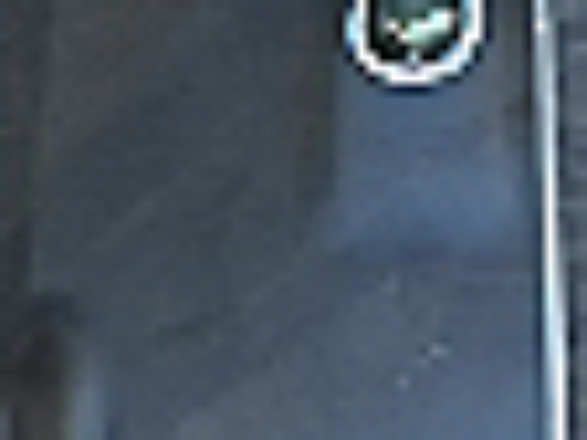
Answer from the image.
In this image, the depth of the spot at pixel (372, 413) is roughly 399 millimetres.
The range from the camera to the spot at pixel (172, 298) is 417 millimetres.
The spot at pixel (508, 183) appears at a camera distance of 428 millimetres.
